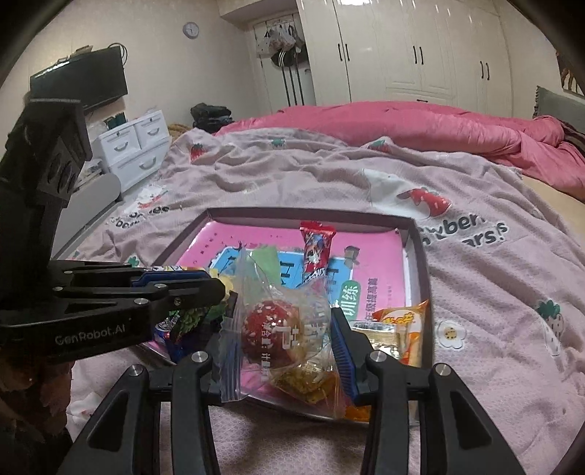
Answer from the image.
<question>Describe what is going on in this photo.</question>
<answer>A black gripper with ribbed fingers is reaching over a dark-rimmed box with a pink inside that holds a mix of wrapped items, and a clear wrapper with something reddish-brown inside is at the fingers. The box sits on a grey patterned bedspread. Behind it are a pink cover, white cupboards and a small white drawer unit.</answer>
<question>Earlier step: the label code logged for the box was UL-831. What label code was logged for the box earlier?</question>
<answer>The label code logged for the box was UL-831.</answer>
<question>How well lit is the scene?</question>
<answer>The scene is brightly and fairly evenly lit, so most things are easy to see.</answer>
<question>Could you check if the red sweet at pixel (278,322) is closer to the camera than 4 centimetres?</question>
<answer>no</answer>
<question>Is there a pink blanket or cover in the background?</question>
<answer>Yes, there is.</answer>
